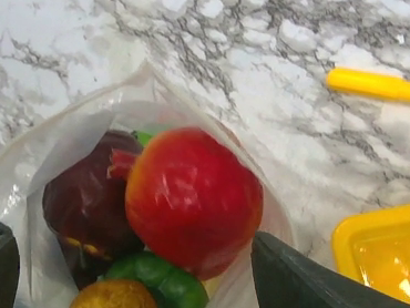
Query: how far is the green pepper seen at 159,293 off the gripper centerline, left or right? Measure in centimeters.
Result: right 1.1
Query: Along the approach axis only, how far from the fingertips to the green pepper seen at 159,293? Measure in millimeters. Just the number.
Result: 33
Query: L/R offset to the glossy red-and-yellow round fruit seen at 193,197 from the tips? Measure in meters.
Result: right 0.026
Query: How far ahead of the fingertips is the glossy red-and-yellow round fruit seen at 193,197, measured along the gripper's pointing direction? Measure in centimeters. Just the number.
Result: 4.9
